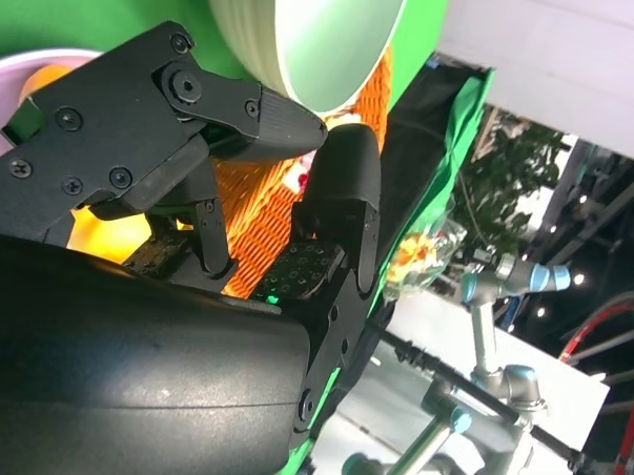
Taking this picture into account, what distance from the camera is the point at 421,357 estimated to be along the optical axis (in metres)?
0.90

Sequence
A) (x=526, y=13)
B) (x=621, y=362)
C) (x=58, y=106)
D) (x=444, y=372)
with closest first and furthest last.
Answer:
(x=58, y=106)
(x=444, y=372)
(x=526, y=13)
(x=621, y=362)

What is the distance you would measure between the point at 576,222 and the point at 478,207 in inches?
78.51

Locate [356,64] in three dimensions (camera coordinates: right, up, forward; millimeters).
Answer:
(33, 144, 337)

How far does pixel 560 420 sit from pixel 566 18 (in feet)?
6.42

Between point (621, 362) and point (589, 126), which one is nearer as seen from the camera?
point (589, 126)

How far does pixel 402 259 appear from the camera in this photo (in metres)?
1.07

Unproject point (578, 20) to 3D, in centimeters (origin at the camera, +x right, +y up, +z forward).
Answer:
(132.8, 110.3, 203.4)

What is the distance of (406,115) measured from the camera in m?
1.14

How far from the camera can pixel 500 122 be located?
3.18 m

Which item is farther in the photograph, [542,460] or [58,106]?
[542,460]

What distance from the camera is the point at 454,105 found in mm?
1128

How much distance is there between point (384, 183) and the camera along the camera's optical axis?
1068 millimetres

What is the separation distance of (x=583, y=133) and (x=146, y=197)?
300.0cm

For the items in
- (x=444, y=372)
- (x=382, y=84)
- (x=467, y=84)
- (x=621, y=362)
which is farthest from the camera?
(x=621, y=362)

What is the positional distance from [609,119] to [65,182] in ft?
9.63

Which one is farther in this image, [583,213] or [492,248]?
[583,213]

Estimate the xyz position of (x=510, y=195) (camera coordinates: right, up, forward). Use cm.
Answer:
(202.3, 43.6, 425.1)

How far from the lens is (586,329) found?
459.3cm

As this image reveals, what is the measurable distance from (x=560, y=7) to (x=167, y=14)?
8.004ft

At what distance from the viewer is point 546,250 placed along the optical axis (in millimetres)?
5469

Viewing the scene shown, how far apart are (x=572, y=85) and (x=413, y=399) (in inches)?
77.45

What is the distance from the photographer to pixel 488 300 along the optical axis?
1.59 m
